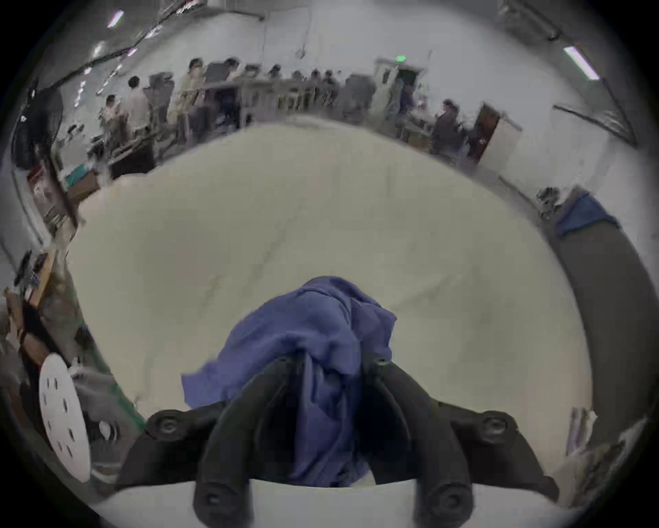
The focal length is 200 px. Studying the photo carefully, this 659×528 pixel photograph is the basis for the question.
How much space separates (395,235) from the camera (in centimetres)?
42.3

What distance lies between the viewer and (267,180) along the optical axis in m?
0.477

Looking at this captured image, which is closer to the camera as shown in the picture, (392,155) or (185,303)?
(185,303)

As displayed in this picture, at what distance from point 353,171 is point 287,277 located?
46.3 centimetres

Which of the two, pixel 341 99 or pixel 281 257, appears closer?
pixel 281 257

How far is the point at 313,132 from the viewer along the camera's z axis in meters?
0.854

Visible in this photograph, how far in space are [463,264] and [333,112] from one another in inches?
202.04

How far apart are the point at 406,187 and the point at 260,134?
2.258 feet

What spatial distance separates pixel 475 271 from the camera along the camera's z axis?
410mm

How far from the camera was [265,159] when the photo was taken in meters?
0.565

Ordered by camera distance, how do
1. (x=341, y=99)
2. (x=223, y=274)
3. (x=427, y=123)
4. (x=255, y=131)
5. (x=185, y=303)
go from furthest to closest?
(x=341, y=99) → (x=427, y=123) → (x=255, y=131) → (x=223, y=274) → (x=185, y=303)

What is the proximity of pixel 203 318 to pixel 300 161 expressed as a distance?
21.64 inches

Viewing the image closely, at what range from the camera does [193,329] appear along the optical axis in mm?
219

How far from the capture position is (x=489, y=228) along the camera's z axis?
60.9cm

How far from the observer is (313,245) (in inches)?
14.00

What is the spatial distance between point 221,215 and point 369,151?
0.730 m

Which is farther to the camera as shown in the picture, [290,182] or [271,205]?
[290,182]

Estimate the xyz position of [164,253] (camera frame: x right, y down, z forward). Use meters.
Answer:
(-0.308, -0.021, 0.281)

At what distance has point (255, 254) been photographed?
12.62 inches

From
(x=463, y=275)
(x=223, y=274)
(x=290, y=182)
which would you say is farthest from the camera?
(x=290, y=182)

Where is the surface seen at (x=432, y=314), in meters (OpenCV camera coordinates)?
(0.182, 0.088, 0.309)

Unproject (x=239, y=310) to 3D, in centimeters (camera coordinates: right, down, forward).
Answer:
(-12.7, 6.4, 25.3)

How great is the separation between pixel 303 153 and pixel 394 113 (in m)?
3.473
